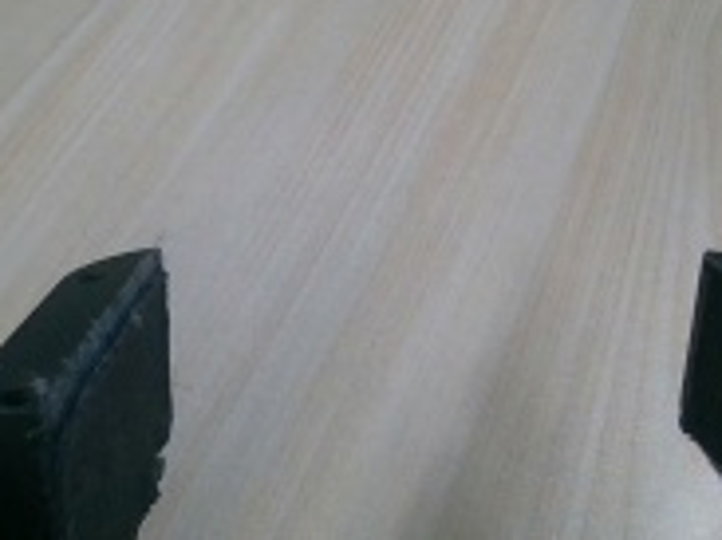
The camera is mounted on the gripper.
Operator: Quick check: how far is pixel (x=124, y=179) from pixel (x=136, y=218)? Give it in mm. Leave out the unit.
Robot: 11
Operator: How far into the scene is pixel (x=21, y=112), counting from the camera? Give it in mm. Leave out the unit.
Robot: 195
Operator: Pixel (x=503, y=250): less than 70mm from camera? Reply YES or NO.
Robot: NO
Operator: Please determine how far apart pixel (x=503, y=250) and pixel (x=660, y=474) are. Give it in mm. Leave out the unit.
Robot: 53
Operator: Tell me the distance from the camera to pixel (x=349, y=135). Give it in mm. Leave out the unit.
Robot: 192
Operator: How far does the camera sit from pixel (x=124, y=179)? Give it in mm. Leave out the unit.
Robot: 185
